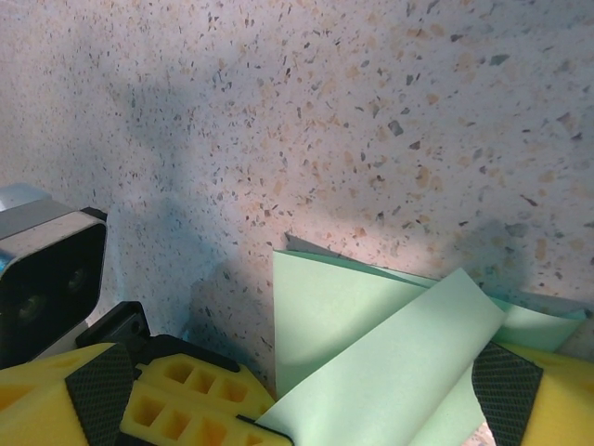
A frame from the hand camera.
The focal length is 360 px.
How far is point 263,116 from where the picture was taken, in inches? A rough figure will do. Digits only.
5
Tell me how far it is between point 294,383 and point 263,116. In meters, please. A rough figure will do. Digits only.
0.10
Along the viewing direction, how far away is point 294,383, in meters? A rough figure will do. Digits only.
0.14
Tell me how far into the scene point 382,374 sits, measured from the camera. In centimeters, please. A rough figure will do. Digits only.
10
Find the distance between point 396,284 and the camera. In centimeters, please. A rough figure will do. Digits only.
11
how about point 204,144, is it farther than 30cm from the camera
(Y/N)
N
